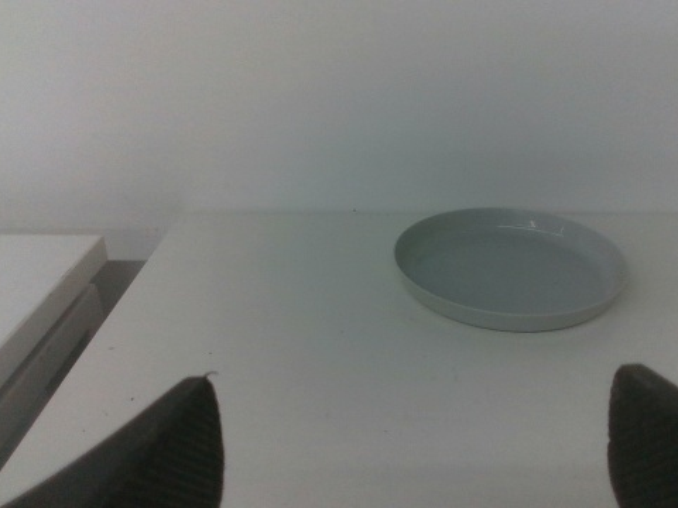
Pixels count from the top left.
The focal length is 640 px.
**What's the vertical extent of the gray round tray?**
1.9 cm

